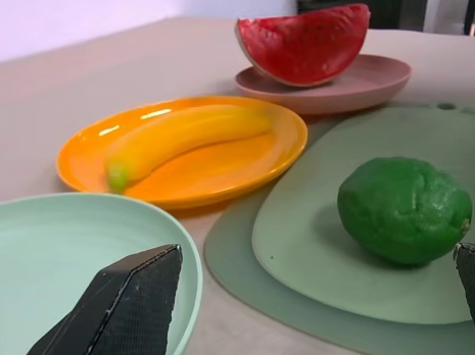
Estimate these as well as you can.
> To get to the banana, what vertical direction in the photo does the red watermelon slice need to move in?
down
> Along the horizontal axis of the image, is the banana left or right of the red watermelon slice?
left
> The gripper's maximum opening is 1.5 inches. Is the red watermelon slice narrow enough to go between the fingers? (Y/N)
N
